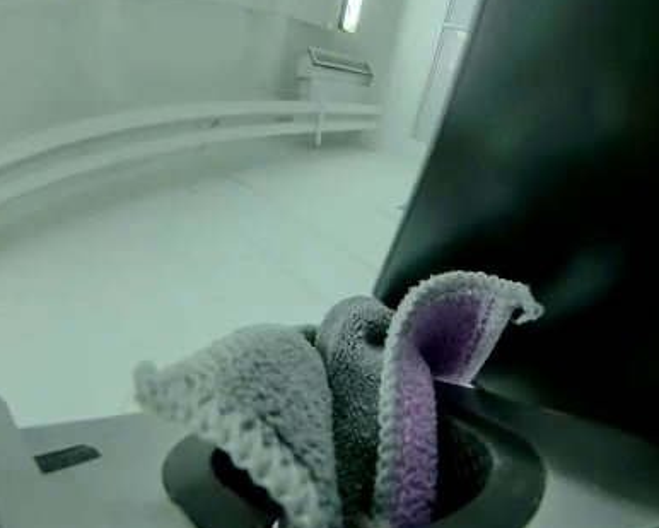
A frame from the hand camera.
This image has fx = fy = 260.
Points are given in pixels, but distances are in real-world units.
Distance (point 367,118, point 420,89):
2.2 ft.
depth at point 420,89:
7.4 ft.
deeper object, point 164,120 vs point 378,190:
Point 378,190.
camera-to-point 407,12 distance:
6.3 ft.
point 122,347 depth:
2.4 ft.
